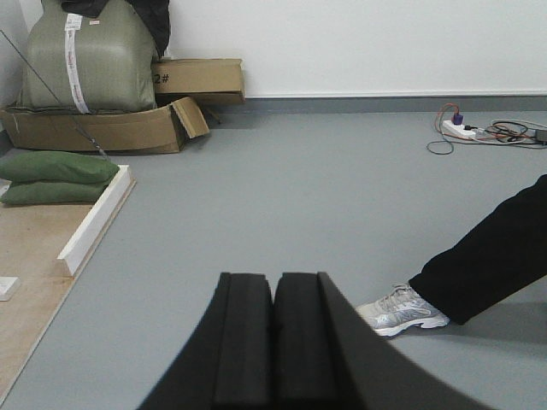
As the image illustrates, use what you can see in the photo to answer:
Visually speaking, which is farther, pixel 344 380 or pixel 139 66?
pixel 139 66

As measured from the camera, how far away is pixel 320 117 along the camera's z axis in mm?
2611

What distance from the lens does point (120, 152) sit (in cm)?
225.8

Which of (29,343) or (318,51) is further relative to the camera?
(318,51)

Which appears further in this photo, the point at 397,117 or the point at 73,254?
the point at 397,117

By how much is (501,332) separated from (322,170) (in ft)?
3.441

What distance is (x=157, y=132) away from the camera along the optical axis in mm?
2149

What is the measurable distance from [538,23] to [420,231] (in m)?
1.566

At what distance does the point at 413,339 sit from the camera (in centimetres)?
119.9

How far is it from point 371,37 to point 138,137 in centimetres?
138.9

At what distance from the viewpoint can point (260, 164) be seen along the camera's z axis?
2.115m

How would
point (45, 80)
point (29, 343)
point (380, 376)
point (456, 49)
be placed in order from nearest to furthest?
point (380, 376)
point (29, 343)
point (45, 80)
point (456, 49)

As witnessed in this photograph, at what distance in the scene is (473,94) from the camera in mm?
2560

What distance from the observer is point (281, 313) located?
109 mm

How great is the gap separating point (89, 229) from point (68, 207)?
0.305m

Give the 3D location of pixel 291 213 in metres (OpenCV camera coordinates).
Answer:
(0.075, 0.095, 1.734)

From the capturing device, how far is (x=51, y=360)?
116.8 cm

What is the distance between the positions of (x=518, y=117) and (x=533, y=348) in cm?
178.3

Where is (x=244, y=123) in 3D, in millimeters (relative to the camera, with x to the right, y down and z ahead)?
(-167, -407, 2563)

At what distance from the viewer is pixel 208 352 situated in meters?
0.093

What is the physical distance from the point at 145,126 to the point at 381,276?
4.447 ft

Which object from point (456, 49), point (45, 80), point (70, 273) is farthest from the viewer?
point (456, 49)

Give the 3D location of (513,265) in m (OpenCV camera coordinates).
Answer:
(0.601, 0.187, 1.071)
